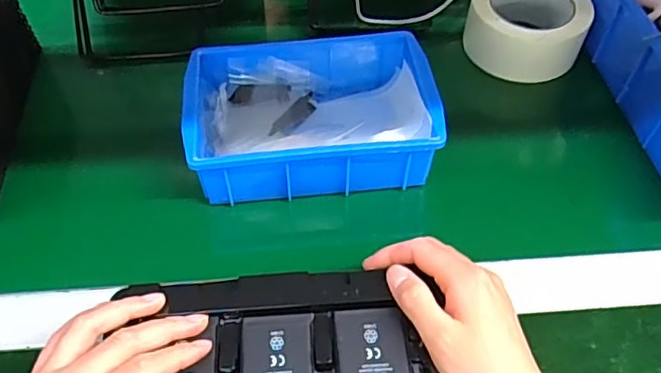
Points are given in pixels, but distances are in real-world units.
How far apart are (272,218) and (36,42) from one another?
32.3 cm

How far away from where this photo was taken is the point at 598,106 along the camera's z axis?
57.6cm

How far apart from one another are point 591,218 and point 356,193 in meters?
0.273

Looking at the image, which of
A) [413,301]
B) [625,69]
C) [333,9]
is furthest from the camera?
[333,9]

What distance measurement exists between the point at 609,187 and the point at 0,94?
585mm

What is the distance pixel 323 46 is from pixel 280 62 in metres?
0.043

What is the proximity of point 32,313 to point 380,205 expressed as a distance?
287mm

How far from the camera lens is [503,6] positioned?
58.8 cm

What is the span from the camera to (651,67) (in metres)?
0.485

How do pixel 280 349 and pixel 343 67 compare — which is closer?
pixel 280 349

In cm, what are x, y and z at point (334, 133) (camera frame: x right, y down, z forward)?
(0.3, -4.5, 49.3)

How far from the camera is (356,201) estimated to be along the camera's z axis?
0.489m

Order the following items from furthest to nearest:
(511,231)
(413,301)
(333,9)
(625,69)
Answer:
(511,231) → (333,9) → (625,69) → (413,301)

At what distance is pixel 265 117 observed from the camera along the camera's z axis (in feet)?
1.653

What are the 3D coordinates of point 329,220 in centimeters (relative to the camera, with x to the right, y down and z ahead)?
(-0.1, 2.9, 50.1)

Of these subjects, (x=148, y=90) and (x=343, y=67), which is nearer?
(x=343, y=67)

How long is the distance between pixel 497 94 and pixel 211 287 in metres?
0.417

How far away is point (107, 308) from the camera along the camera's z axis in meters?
0.350

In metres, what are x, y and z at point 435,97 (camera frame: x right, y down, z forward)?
(0.083, -0.071, 0.460)

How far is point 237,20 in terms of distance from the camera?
2.231 feet

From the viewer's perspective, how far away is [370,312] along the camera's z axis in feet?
1.227

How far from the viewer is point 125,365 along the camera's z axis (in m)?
0.324

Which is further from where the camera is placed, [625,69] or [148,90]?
[148,90]
